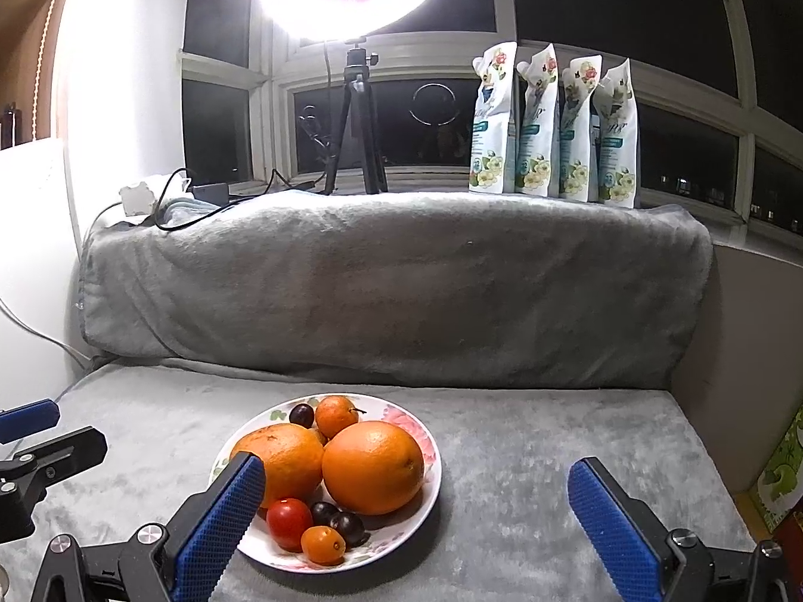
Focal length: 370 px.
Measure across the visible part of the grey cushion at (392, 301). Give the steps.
Real size ≈ 19.9 cm
Edge pixels: (391, 384), (395, 193)
Apparent size = sqrt((395 - 391)^2 + (384 - 193)^2) = 191 px
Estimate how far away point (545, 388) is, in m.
0.382
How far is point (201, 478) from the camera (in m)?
0.277
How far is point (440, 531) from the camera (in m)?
0.237
